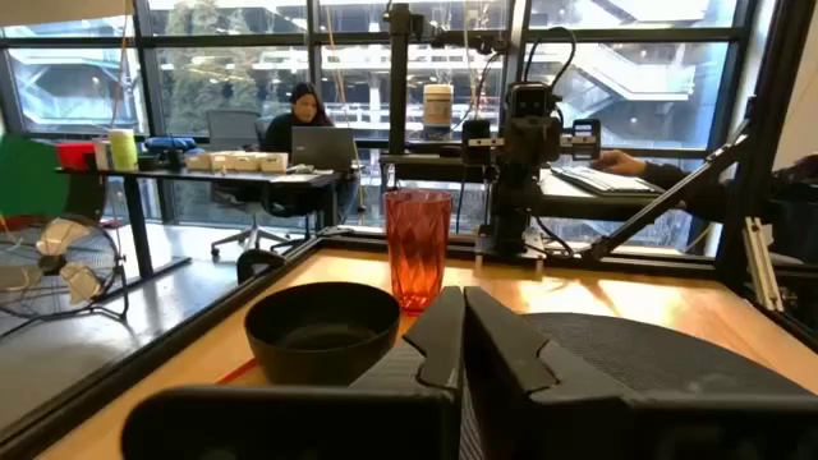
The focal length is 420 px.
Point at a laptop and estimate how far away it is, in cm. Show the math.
Pixel: (322, 142)
Opposite edges: (292, 145), (354, 150)
Span in pixels = sqrt((354 - 292)^2 + (150 - 145)^2) = 62 px
Actual span: about 35.1 cm
Depth = focal length * actual span / span in pixels = 420 * 35.1 / 62 = 237.8 cm
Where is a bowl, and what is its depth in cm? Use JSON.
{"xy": [322, 325], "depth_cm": 49.0}
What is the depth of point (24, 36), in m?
3.633
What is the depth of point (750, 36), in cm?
261.3
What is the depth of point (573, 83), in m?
3.033
